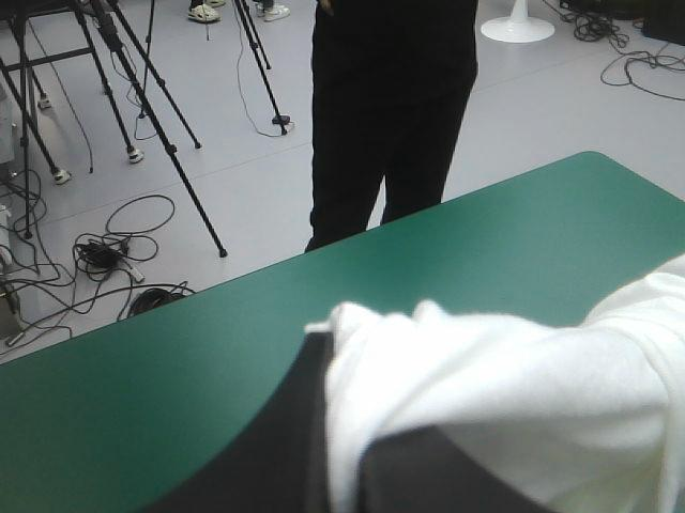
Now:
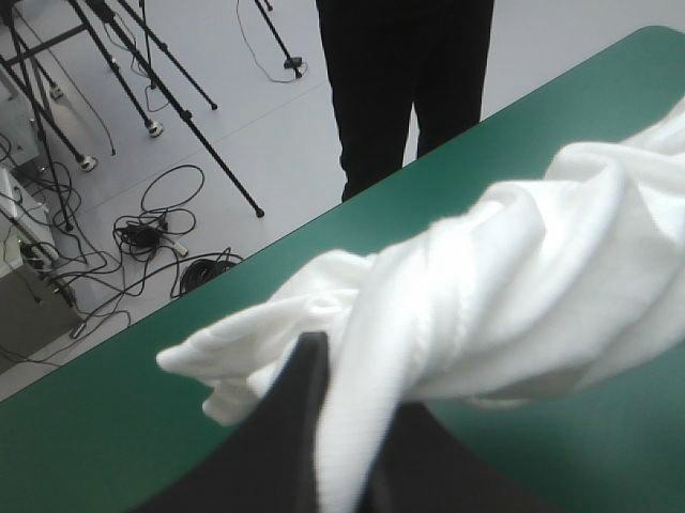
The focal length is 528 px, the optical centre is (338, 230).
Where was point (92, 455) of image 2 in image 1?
[27, 445]
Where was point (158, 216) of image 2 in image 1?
[122, 239]
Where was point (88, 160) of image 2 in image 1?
[62, 174]
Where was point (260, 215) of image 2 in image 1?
[223, 255]
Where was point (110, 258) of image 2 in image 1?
[65, 272]
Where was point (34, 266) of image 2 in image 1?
out of view
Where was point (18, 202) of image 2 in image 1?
out of view
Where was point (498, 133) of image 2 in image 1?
[449, 216]
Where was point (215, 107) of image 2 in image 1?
[199, 146]
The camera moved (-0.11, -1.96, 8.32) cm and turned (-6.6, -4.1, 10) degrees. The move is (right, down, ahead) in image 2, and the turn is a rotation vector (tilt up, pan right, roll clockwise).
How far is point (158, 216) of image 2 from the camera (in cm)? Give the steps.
In image 1: (122, 239)
Lens distortion: small
Without the rotation = (122, 239) rotated by (6.6, 4.1, -10) degrees = (164, 212)
Shift in x = 164 - 158 = 6 px, too small to triangulate
Depth by eye ~ 223.1 cm
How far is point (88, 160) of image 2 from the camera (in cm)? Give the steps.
In image 1: (62, 174)
Lens distortion: small
Without the rotation = (62, 174) rotated by (6.6, 4.1, -10) degrees = (94, 160)
Shift in x = 94 - 88 = 6 px, too small to triangulate
Depth by eye ~ 262.9 cm
